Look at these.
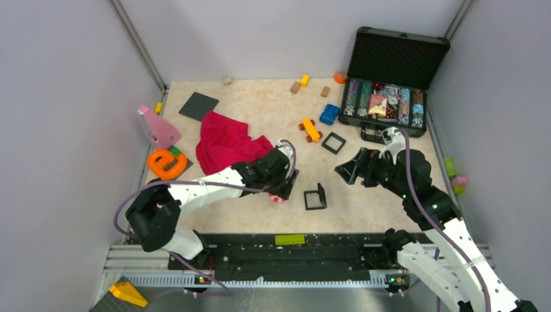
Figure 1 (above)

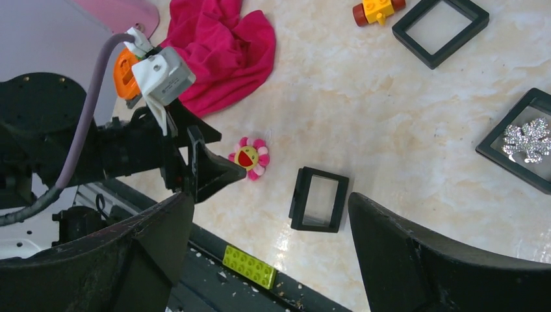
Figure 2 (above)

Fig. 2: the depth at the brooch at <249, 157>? 42.6 centimetres.
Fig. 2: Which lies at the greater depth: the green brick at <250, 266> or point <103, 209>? Point <103, 209>.
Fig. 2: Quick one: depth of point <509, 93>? 28.0 centimetres.
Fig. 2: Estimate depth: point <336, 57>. 39.6 centimetres.
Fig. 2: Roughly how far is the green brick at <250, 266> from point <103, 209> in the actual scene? 44.5 centimetres.
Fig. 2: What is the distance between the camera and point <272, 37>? 45.8 centimetres.
